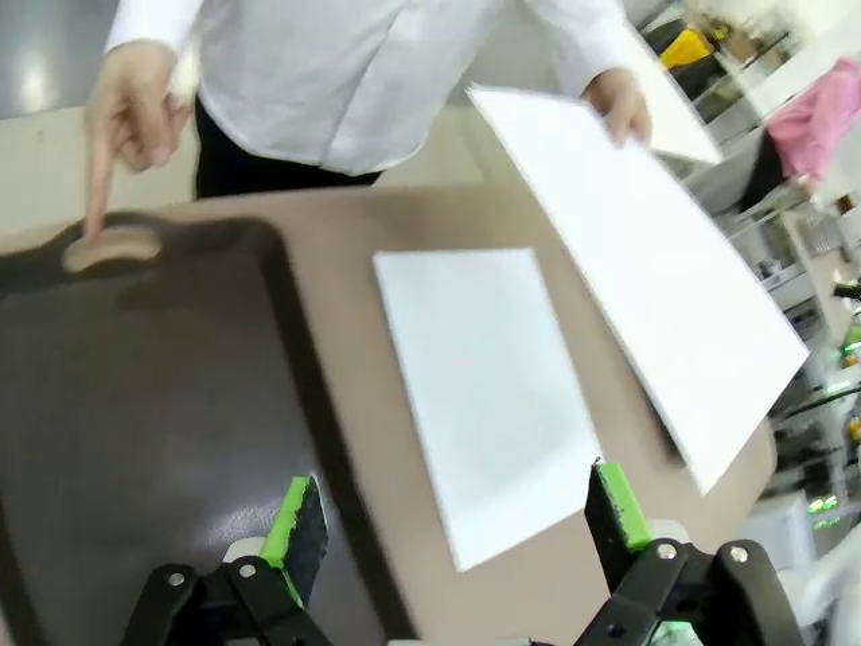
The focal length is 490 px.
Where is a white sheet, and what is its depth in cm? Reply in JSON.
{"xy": [503, 423], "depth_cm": 46.4}
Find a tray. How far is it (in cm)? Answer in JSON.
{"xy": [166, 407], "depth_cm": 31.8}
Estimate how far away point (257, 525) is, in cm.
31.9
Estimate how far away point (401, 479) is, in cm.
39.2
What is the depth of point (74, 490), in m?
0.260
